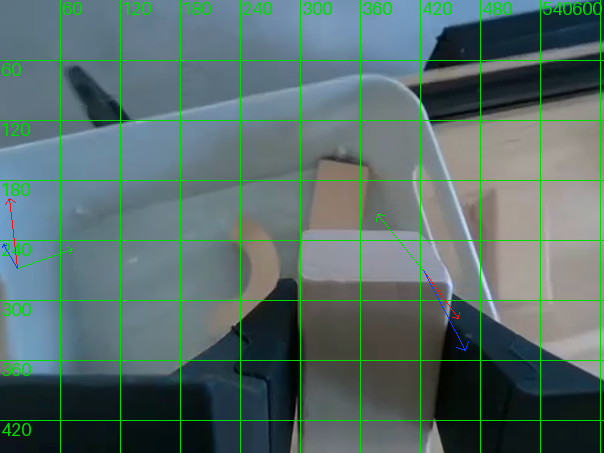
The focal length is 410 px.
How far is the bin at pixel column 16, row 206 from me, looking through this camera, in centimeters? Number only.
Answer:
18.9
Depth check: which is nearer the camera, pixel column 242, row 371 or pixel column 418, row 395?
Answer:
pixel column 242, row 371
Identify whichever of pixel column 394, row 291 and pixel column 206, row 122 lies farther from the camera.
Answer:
pixel column 206, row 122
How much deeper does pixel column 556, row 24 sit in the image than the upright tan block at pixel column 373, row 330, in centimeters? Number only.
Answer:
62.8
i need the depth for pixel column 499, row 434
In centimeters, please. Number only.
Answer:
6.1
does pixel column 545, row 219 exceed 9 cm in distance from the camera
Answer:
Yep.
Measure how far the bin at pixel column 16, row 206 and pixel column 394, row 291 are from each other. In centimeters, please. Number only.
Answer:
18.8
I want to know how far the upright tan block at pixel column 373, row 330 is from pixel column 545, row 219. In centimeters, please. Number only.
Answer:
18.8
